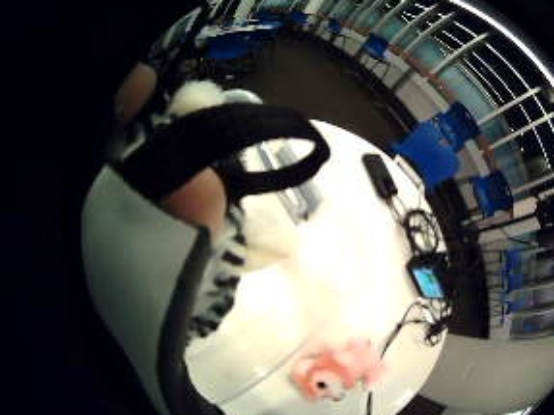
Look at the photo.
Prompt: Looking at this photo, what's the depth of the spot at [406, 192]? Tell me briefly.
Response: Around 37.5 cm.

Prompt: In this picture, how far from the camera is the spot at [437, 284]? Tell me briefly.
Response: Its depth is about 19.7 cm.

Prompt: Depth reading at the spot at [396, 172]? Tell me briefly.
Response: Estimated at 39.9 cm.

Prompt: Compute the depth of the spot at [446, 273] in camera coordinates. Tell me briefly.
Response: About 18.7 cm.

Prompt: Is the camera more than 57 cm away from the spot at [377, 226]?
Response: no

Prompt: the depth at the spot at [367, 176]? Tell me briefly.
Response: Somewhere near 37.6 cm.

